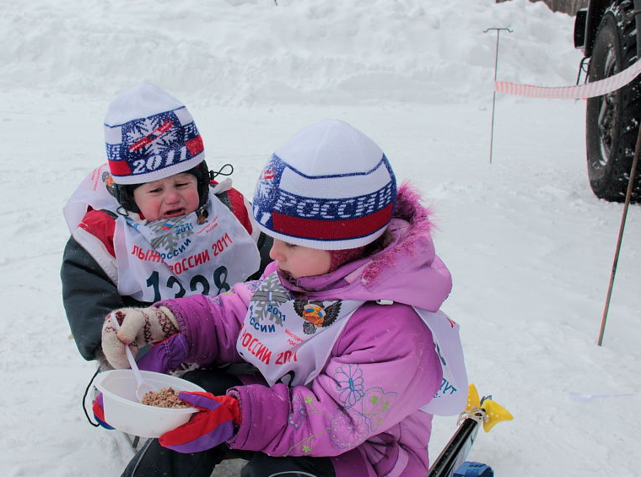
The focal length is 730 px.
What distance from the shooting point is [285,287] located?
196cm

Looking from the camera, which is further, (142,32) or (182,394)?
(142,32)

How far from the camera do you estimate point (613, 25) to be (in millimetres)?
4822

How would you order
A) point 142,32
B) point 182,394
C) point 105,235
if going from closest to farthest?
1. point 182,394
2. point 105,235
3. point 142,32

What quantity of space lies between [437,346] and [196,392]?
1.95 ft

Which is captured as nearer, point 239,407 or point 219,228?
point 239,407

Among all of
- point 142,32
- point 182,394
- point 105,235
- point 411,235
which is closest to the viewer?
point 182,394

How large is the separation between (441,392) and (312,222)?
558mm

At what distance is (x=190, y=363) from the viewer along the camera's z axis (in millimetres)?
2176

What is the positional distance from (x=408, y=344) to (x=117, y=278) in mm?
1080

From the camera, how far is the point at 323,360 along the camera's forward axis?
179cm

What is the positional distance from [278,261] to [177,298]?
1.70ft

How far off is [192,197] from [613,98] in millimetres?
3526

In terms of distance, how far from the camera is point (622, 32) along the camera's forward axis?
465 centimetres

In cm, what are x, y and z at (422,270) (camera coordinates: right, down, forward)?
(25, 8, 179)

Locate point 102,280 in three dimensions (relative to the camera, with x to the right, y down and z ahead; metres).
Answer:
(-0.68, 0.13, 2.28)

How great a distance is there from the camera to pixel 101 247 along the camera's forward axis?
2.32 meters

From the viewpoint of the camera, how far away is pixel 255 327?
1948mm

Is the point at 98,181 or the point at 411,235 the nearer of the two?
the point at 411,235

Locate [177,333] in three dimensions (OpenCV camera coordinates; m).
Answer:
(-0.40, 0.27, 2.03)

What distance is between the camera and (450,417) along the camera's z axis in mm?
2587

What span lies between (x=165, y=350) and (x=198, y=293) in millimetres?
465

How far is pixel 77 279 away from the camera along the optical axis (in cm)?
225
